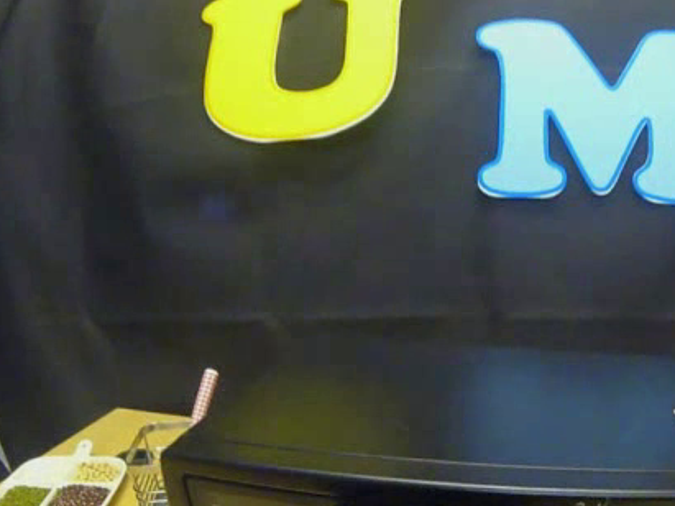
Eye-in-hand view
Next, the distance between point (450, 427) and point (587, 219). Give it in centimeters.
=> 48.2 cm
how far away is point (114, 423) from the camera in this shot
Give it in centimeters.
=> 61.9 cm
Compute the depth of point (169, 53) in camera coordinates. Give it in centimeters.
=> 75.5 cm
